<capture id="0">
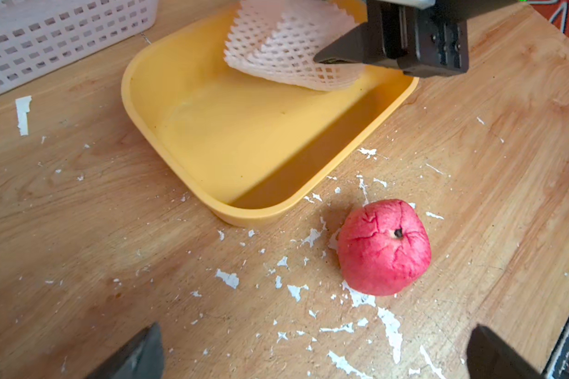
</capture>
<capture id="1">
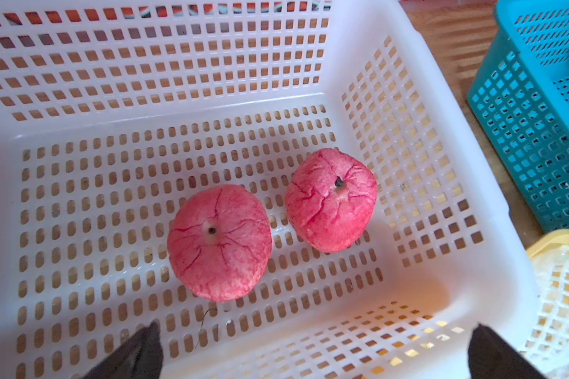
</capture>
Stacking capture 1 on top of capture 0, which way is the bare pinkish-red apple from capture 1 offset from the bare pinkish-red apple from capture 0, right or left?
left
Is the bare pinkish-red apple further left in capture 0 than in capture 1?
no
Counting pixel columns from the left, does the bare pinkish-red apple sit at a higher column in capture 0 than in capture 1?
yes
